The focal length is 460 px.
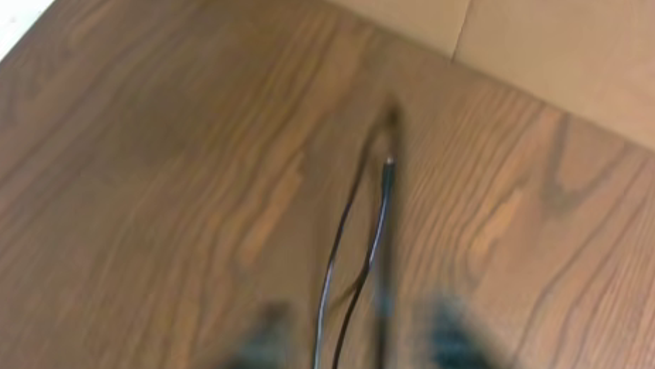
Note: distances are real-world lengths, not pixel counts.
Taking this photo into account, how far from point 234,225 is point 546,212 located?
28.0 centimetres

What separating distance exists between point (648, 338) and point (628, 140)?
0.175 m

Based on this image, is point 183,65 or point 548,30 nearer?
point 548,30

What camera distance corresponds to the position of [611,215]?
39.1 cm

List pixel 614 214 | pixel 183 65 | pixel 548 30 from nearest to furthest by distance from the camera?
pixel 548 30 < pixel 614 214 < pixel 183 65

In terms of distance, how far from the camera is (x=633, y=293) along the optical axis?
0.370 m

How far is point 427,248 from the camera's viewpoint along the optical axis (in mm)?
399

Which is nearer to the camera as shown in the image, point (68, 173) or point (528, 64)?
point (528, 64)

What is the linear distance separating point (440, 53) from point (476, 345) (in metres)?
0.278

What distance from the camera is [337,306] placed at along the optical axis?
39.2 centimetres

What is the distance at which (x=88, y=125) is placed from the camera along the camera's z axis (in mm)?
468

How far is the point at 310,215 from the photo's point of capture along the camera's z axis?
0.418 m

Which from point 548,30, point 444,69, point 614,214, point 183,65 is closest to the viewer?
point 548,30

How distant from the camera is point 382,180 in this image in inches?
16.59

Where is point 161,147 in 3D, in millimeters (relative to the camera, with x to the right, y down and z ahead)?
(-160, -36, 453)

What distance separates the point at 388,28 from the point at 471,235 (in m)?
0.226

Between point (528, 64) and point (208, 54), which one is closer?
point (528, 64)

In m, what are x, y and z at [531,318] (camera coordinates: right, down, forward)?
(0.170, 0.112, 0.373)

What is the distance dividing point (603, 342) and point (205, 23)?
482 millimetres

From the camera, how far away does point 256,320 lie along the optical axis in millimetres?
395

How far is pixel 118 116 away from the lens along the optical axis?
0.468 m

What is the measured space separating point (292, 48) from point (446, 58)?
15.7 centimetres

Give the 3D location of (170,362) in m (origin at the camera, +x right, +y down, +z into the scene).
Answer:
(-0.132, 0.150, 0.392)
